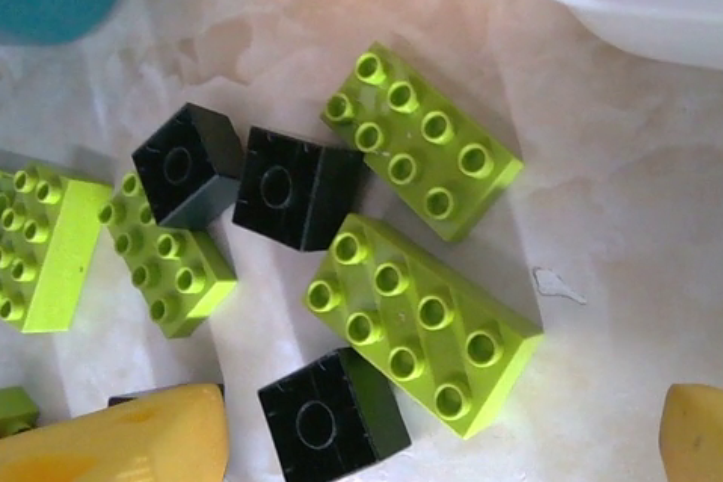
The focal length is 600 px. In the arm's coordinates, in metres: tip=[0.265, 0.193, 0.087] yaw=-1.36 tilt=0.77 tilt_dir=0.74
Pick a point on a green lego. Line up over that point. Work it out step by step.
Green lego: pixel (438, 160)
Spot straight below the gripper: (565, 368)
Gap right in the picture ≈ -0.032 m
Gap up in the picture ≈ 0.058 m
Picture right, in the arm's axes = (cos(yaw), sin(yaw)) = (cos(-1.36), sin(-1.36)) = (0.209, -0.978)
Picture up, in the arm's axes = (-sin(yaw), cos(yaw)) = (0.978, 0.209)
Move = gap right × picture right + gap up × picture up = -0.032 × (0.209, -0.978) + 0.058 × (0.978, 0.209) = (0.050, 0.043) m
Goal = tip + move = (0.265, 0.193) + (0.050, 0.043) = (0.315, 0.236) m
Distance to move = √(0.050² + 0.043²) = 0.066 m
Lined up to begin with (within 0.02 m)? 0.066 ≥ 0.02, so no
